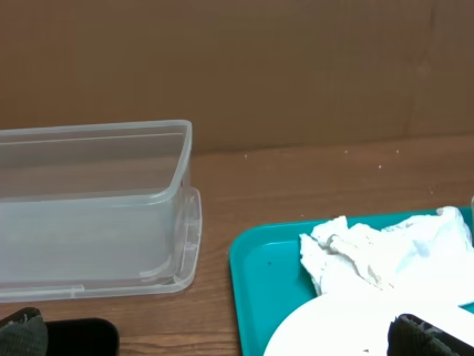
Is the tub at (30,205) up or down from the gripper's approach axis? down
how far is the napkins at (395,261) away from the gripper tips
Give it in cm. 26.6 cm
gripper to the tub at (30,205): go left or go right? left
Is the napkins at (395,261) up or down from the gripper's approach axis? down
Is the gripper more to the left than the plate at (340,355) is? yes
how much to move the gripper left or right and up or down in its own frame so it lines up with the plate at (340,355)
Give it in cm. right by 8.6 cm / down by 13.8 cm
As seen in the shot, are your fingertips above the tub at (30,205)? no
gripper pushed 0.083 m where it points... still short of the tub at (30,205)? yes
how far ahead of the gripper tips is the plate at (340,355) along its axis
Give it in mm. 109 mm
